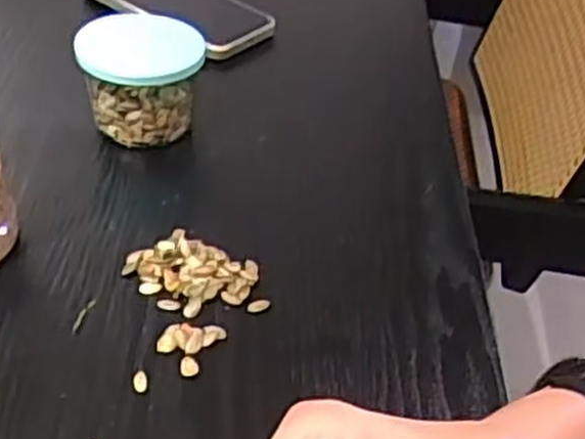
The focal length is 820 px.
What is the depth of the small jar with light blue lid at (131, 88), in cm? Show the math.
Edge pixels: (139, 13), (139, 148)
Real size ≈ 9.1 cm
Size in pixels = 148 - 13 = 135 px
Depth = focal length · real size / size in pixels = 820 · 9.1 / 135 = 55.3 cm
